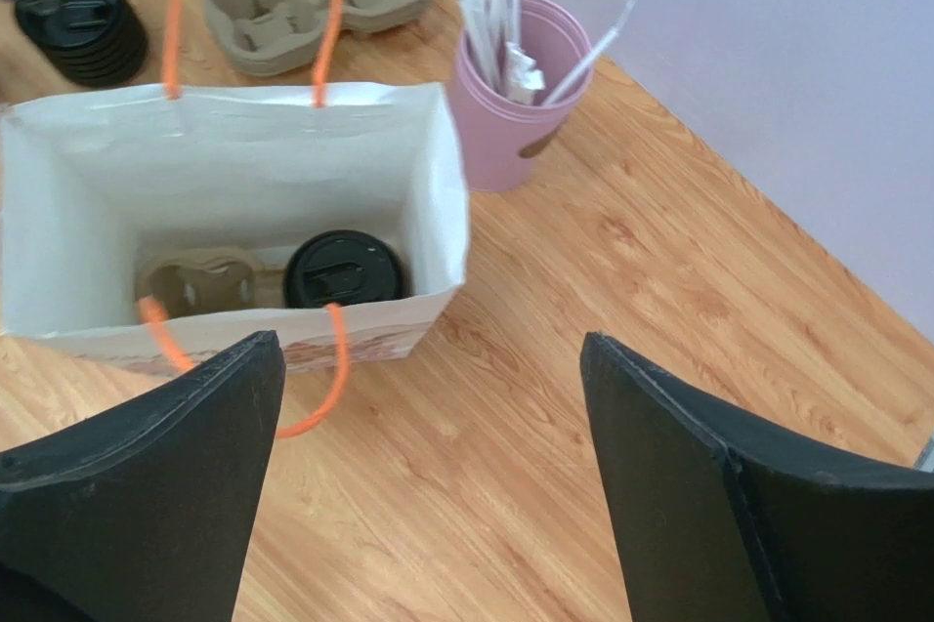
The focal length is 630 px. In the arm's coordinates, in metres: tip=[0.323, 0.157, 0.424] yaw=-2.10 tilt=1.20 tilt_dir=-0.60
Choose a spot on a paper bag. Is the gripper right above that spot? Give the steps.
Paper bag: pixel (230, 168)
Going straight down, the gripper lands at: (354, 442)
Gap right in the image ≈ -0.091 m
Gap up in the image ≈ 0.155 m
Image right, in the arm's axes = (cos(yaw), sin(yaw)) = (cos(-2.10), sin(-2.10)) = (-0.505, -0.863)
Image up, in the arm's axes = (-sin(yaw), cos(yaw)) = (0.863, -0.505)
Move = gap right × image right + gap up × image up = -0.091 × (-0.505, -0.863) + 0.155 × (0.863, -0.505) = (0.180, 0.000) m
Goal = tip + move = (0.323, 0.157) + (0.180, 0.000) = (0.503, 0.157) m
Distance to move = √(0.180² + 0.000²) = 0.180 m
Lined up (within 0.02 m)? 0.180 ≥ 0.02, so no
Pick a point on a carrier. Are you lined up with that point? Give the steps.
Carrier: pixel (186, 282)
Going straight down, the gripper lands at: (354, 442)
Gap right in the image ≈ -0.135 m
Gap up in the image ≈ 0.114 m
Image right, in the arm's axes = (cos(yaw), sin(yaw)) = (cos(-2.10), sin(-2.10)) = (-0.505, -0.863)
Image up, in the arm's axes = (-sin(yaw), cos(yaw)) = (0.863, -0.505)
Move = gap right × image right + gap up × image up = -0.135 × (-0.505, -0.863) + 0.114 × (0.863, -0.505) = (0.167, 0.059) m
Goal = tip + move = (0.323, 0.157) + (0.167, 0.059) = (0.490, 0.216) m
Distance to move = √(0.167² + 0.059²) = 0.177 m
Lined up (within 0.02 m)? 0.177 ≥ 0.02, so no
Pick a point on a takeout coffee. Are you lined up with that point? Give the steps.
Takeout coffee: pixel (344, 270)
Going straight down, the gripper lands at: (354, 442)
Gap right in the image ≈ -0.016 m
Gap up in the image ≈ 0.105 m
Image right, in the arm's axes = (cos(yaw), sin(yaw)) = (cos(-2.10), sin(-2.10)) = (-0.505, -0.863)
Image up, in the arm's axes = (-sin(yaw), cos(yaw)) = (0.863, -0.505)
Move = gap right × image right + gap up × image up = -0.016 × (-0.505, -0.863) + 0.105 × (0.863, -0.505) = (0.099, -0.039) m
Goal = tip + move = (0.323, 0.157) + (0.099, -0.039) = (0.422, 0.118) m
Distance to move = √(0.099² + (-0.039)²) = 0.106 m
Lined up (within 0.02 m)? 0.106 ≥ 0.02, so no
